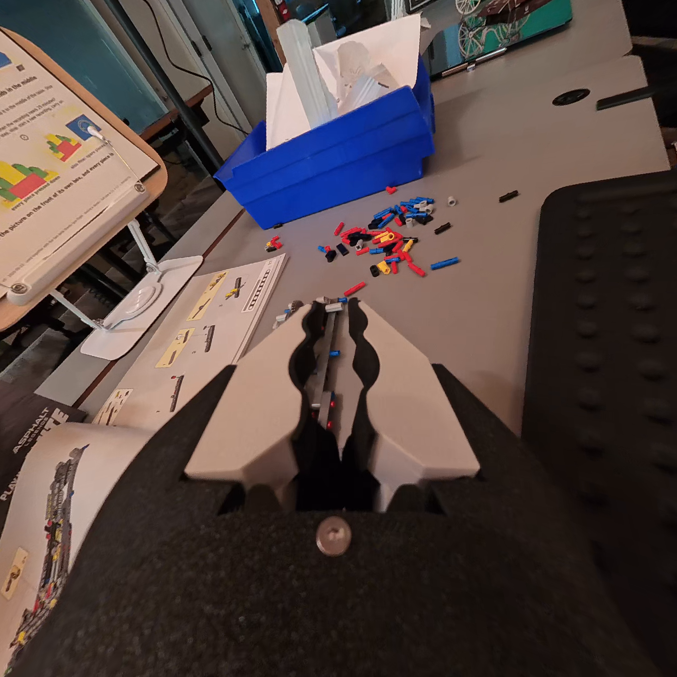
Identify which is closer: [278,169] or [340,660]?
[340,660]

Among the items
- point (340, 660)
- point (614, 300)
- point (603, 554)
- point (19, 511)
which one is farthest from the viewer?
point (19, 511)

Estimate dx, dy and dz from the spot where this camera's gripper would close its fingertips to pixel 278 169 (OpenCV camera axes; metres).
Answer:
(-0.081, -0.213, 0.230)

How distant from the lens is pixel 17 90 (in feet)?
1.122

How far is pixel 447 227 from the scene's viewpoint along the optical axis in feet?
0.945

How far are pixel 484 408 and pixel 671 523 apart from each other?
102mm

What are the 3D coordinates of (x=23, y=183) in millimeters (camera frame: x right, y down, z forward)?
(-371, -183, 334)

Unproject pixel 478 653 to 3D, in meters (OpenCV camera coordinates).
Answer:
(0.019, 0.042, 0.038)

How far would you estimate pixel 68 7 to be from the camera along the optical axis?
9.431 ft

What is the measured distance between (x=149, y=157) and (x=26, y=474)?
1.397 feet

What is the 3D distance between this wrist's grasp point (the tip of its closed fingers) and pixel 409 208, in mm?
242

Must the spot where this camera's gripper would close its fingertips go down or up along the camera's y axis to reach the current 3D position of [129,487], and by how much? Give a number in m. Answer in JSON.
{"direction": "down", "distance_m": 0.046}

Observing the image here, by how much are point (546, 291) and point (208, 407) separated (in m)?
0.214

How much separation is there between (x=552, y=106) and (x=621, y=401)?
1.302 feet

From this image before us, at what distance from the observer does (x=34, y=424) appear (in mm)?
315

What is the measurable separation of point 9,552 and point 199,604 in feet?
1.261

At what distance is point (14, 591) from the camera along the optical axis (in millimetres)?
235

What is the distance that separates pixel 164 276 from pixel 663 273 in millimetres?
632

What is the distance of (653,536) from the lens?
4.22 inches

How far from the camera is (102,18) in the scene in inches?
118.62

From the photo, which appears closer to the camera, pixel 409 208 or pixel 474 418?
pixel 474 418

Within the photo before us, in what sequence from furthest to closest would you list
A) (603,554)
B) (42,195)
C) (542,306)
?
(42,195)
(542,306)
(603,554)

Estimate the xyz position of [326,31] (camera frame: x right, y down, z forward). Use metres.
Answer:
(-0.166, -4.310, 3.989)

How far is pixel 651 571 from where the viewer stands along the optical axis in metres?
0.103

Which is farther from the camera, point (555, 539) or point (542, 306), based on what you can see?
point (542, 306)

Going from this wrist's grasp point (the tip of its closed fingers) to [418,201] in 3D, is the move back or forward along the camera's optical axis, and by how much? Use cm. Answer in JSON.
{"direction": "forward", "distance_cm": 18.1}

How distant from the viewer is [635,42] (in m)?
0.633
